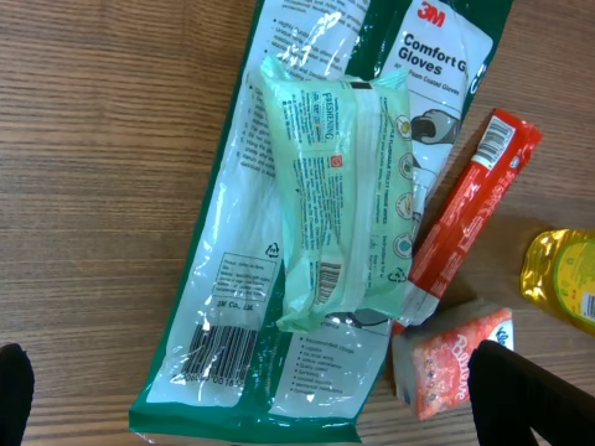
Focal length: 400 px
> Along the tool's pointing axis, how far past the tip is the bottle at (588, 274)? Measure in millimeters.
Around 124 mm to go.
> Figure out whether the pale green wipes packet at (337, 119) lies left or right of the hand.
For the pale green wipes packet at (337, 119), it's right.
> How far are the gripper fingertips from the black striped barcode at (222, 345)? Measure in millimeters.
117 mm.
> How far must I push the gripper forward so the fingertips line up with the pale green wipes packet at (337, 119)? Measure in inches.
Approx. 4.3 in.
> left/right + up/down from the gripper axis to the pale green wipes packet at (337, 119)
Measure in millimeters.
Aligning the claw with the pale green wipes packet at (337, 119) in the gripper's own frame takes 35 mm to the right and 35 mm up.
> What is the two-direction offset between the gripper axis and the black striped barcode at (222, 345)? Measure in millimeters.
Aligning the claw with the black striped barcode at (222, 345) in the gripper's frame takes 19 mm to the left and 75 mm down.
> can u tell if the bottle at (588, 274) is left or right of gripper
Right, judging by the image.
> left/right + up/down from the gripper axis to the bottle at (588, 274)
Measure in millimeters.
In the tool frame, pointing the fingers straight at the bottle at (588, 274) calls for a shift of 190 mm to the right and 56 mm down.
